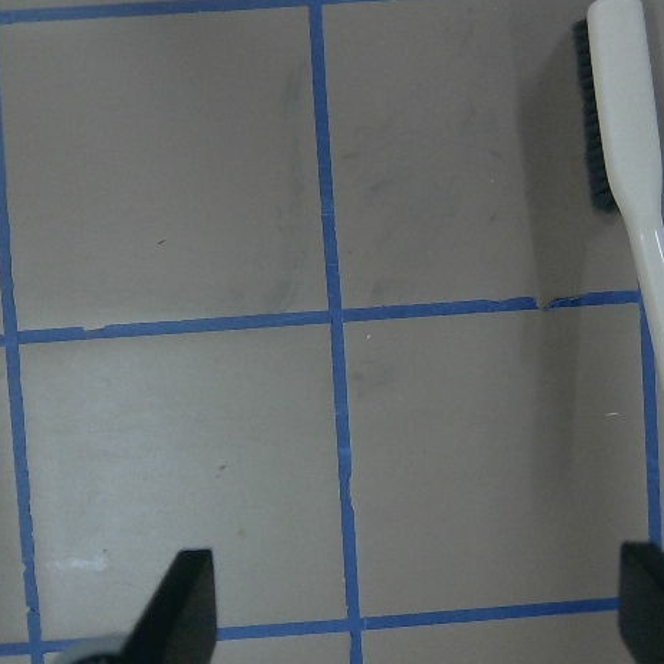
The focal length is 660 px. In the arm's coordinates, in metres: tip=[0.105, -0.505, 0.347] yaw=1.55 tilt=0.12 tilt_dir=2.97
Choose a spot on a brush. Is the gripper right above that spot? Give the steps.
Brush: pixel (611, 43)
Spot straight below the gripper: (374, 408)
Gap right in the image: about 0.165 m
Gap up in the image: about 0.251 m
Image right, in the arm's axes = (cos(yaw), sin(yaw)) = (cos(1.55), sin(1.55)) = (0.021, 1.000)
Image up, in the arm's axes = (-sin(yaw), cos(yaw)) = (-1.000, 0.021)
Move = gap right * image right + gap up * image up = 0.165 * (0.021, 1.000) + 0.251 * (-1.000, 0.021) = (-0.248, 0.170) m
Goal = tip + move = (0.105, -0.505) + (-0.248, 0.170) = (-0.143, -0.335) m
Distance to move = sqrt((-0.248)^2 + 0.170^2) = 0.301 m
Lined up (within 0.02 m)? 0.301 >= 0.02, so no
